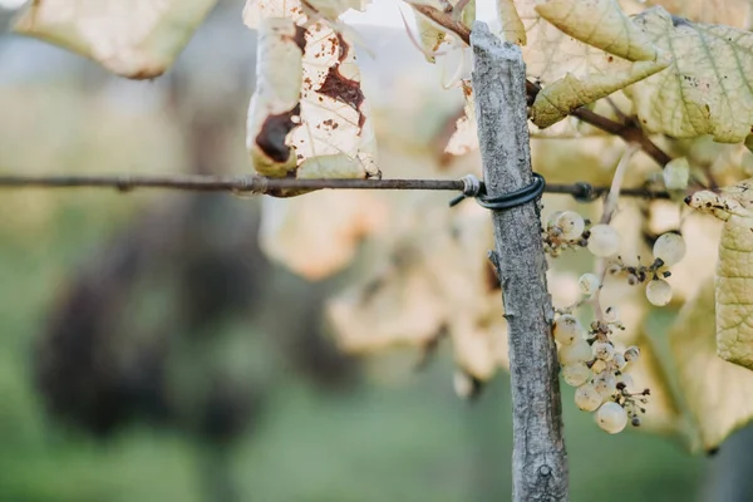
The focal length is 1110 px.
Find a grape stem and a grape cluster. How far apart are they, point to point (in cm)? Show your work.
Grape stem: at (618, 183), depth ~ 50.3 cm
Grape cluster: at (596, 343), depth ~ 46.4 cm
Difference across the image ~ 7.1 cm
Depth difference = 50.3 - 46.4 = 3.9 cm
Distance = sqrt(difference across the image**2 + depth difference**2) = sqrt(7.1**2 + 3.9**2) = 8.1 cm
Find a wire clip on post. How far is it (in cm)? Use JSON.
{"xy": [500, 200], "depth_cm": 44.3}
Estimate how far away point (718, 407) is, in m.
0.55
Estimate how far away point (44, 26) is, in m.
0.43
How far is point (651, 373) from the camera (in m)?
0.63
